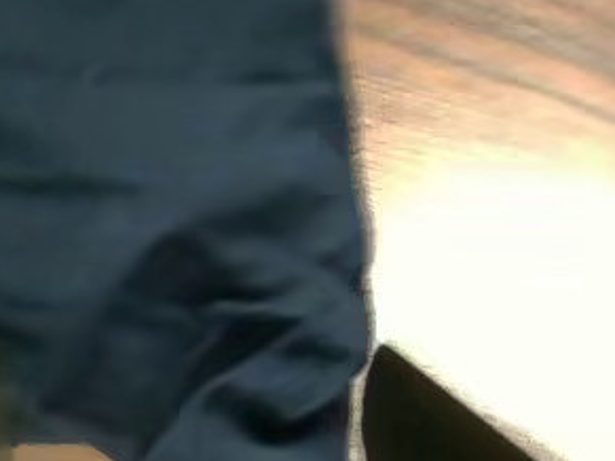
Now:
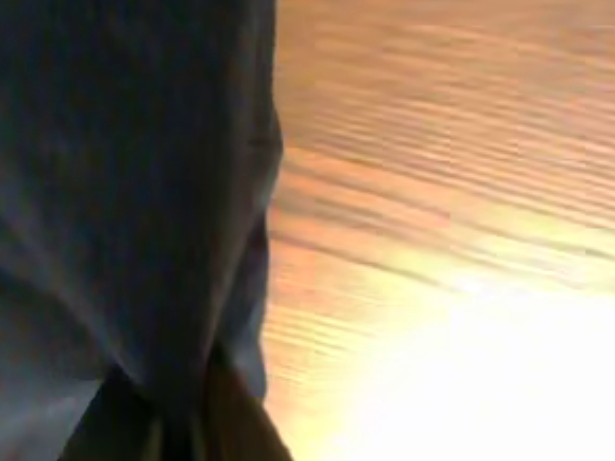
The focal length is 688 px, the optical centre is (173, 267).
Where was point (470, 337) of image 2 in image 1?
[609, 183]
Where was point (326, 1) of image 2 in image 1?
out of view
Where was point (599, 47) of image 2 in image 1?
out of view
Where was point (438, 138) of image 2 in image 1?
out of view
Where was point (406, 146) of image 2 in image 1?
out of view
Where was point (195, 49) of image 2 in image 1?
out of view
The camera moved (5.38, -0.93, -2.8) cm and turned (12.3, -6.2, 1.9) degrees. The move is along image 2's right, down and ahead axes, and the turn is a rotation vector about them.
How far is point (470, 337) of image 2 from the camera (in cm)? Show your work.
Match in image 1: (609, 183)
Lens distortion: small
Without the rotation = (609, 183) rotated by (-12.3, 6.2, -1.9) degrees = (718, 314)
Disparity in x = 718 - 470 = 248 px
Pixels from centre = 718 - 173 = 545 px
Depth = (focal length * move right - pixels from centre * move ahead) / disparity = (688 * 5.38 - 545 * (-2.8)) / 248 = (3701.44 - (-1526)) / 248 = 5227.44 / 248 = 21.1 cm
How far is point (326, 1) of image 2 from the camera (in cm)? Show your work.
Match in image 1: out of view, so can't triangulate
Depth by eye ≈ 18.6 cm
